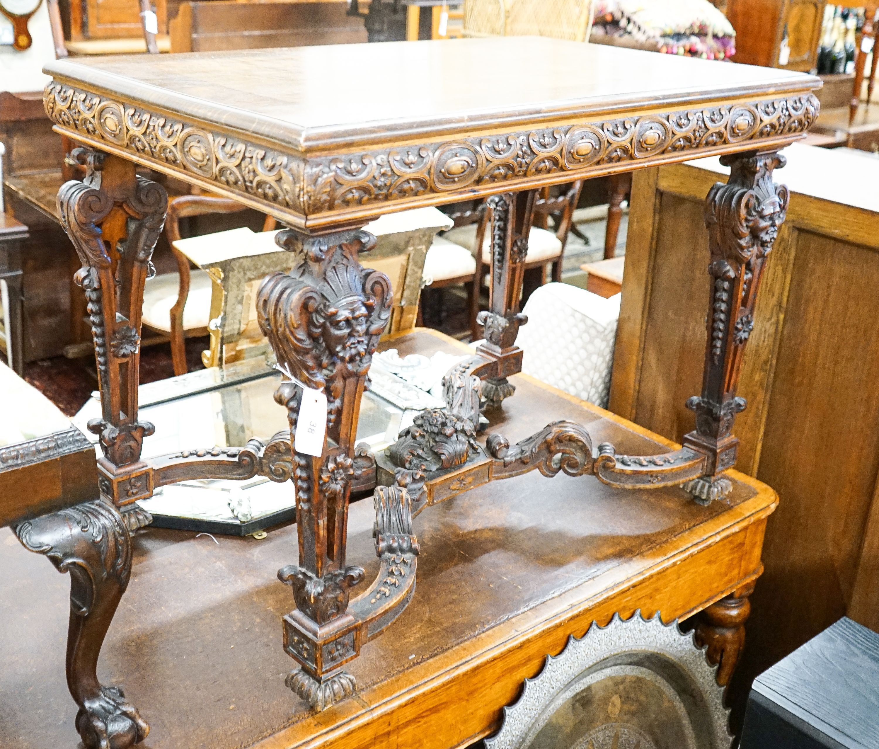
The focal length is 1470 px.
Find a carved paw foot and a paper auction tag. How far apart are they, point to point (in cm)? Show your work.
Carved paw foot: at (322, 687), depth ≈ 206.4 cm
Paper auction tag: at (311, 423), depth ≈ 189.8 cm
Difference across the image ≈ 37.8 cm
Depth difference = 206.4 - 189.8 = 16.6 cm
Straight-line distance = √(difference across the image² + depth difference²) = √(37.8² + 16.6²) = 41.3 cm
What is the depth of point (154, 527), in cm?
255.9
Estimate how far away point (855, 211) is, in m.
2.546
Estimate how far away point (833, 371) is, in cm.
266.2
